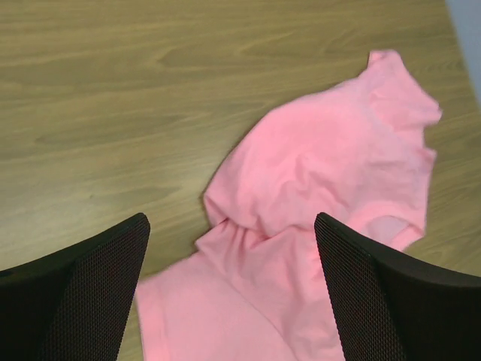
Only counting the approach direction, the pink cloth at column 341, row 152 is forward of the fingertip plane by 21.2 cm.
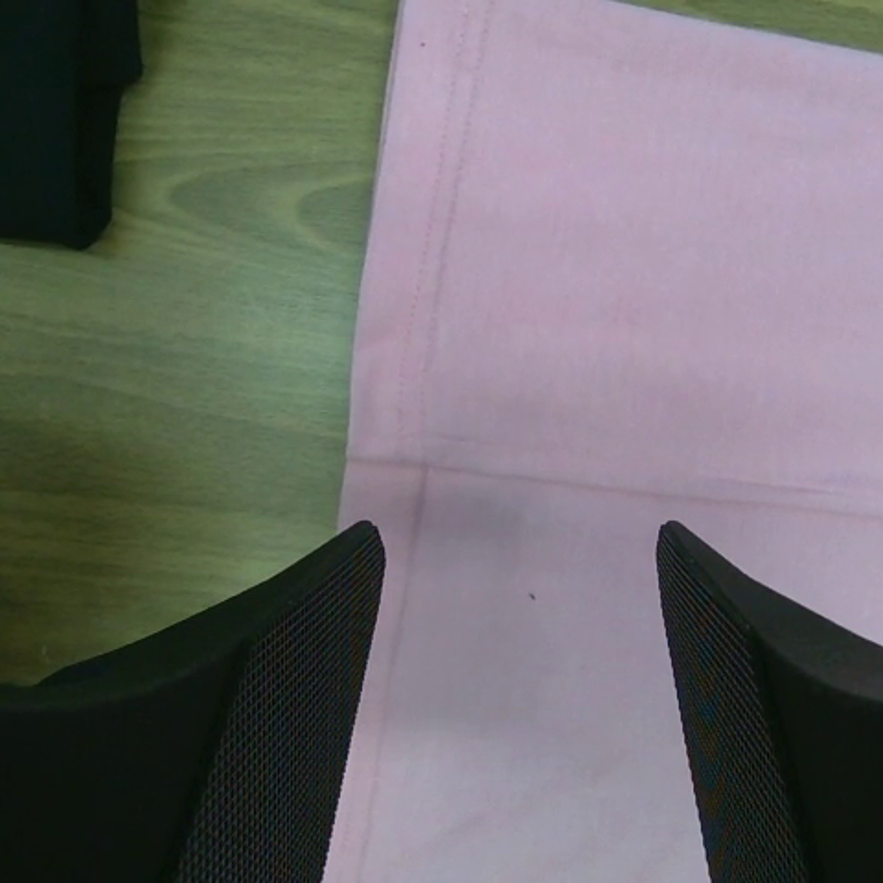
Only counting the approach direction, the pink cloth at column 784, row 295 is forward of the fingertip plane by 9.2 cm.
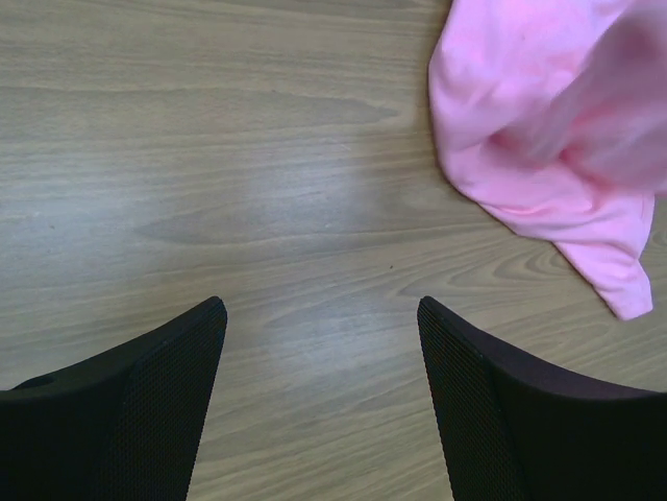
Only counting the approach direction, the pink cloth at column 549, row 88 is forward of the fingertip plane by 22.7 cm.
